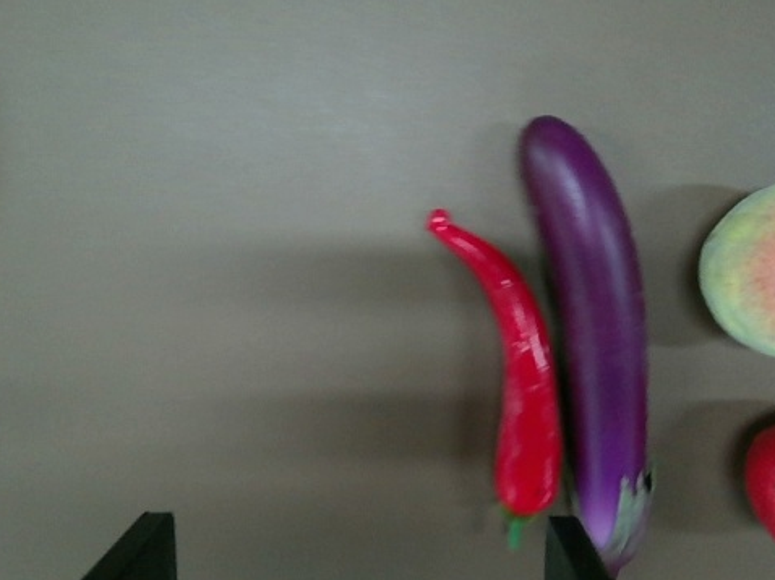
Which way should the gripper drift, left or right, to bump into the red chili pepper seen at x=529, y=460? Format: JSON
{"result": "right"}
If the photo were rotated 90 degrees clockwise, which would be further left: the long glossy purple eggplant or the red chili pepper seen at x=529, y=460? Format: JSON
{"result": "the red chili pepper"}
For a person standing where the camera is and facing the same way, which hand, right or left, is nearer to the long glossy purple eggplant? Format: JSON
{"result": "right"}
